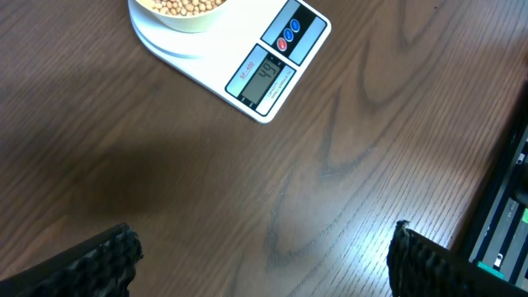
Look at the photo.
Estimate the distance between the fingertips and the scale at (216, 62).
(a) 12.8cm
(b) 24.6cm
(c) 6.7cm
b
What is the depth value of the bowl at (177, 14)?
(a) 47.7cm
(b) 25.4cm
(c) 89.6cm
b
From the wrist cam's point of view, where is the bowl relative to the gripper's aim, horizontally and vertically?
(a) 8.4cm right, 7.6cm up
(b) 8.4cm left, 7.6cm down
(c) 8.4cm right, 7.6cm down
(d) 8.4cm left, 7.6cm up
d
